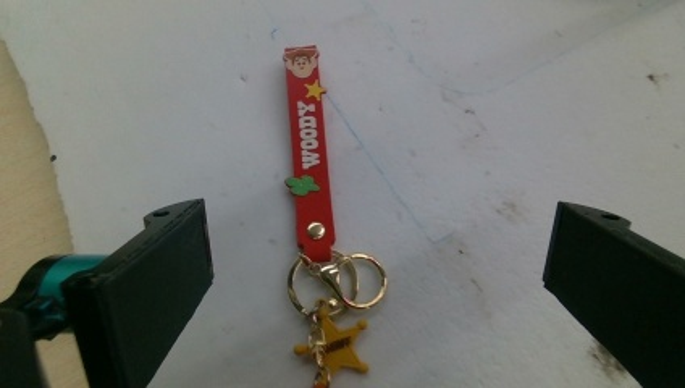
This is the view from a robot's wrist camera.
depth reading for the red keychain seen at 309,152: 6.4 inches
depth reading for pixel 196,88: 7.1 inches
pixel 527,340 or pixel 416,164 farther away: pixel 416,164
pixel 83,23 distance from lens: 7.6 inches
